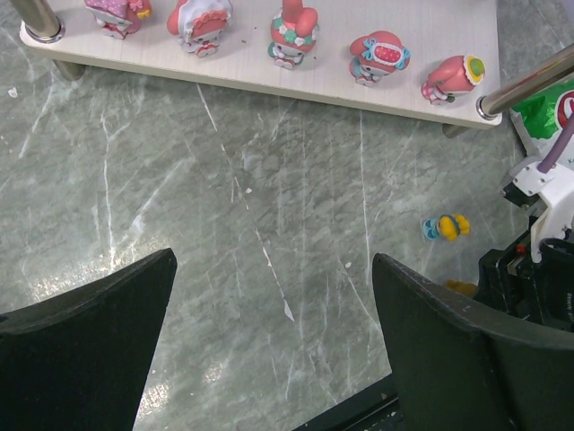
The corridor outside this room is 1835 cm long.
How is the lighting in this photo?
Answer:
Fairly even, with bright reflections on the floor
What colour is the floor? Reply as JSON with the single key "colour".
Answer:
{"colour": "grey"}
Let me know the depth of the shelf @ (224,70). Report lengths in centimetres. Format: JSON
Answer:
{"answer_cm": 34.0}
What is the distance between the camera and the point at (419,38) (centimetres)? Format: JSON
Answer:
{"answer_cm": 40.0}
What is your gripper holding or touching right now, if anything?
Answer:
My gripper isn't holding anything; its jaws are open above the floor.
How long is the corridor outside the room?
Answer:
The corridor outside the room is 1835 cm long.
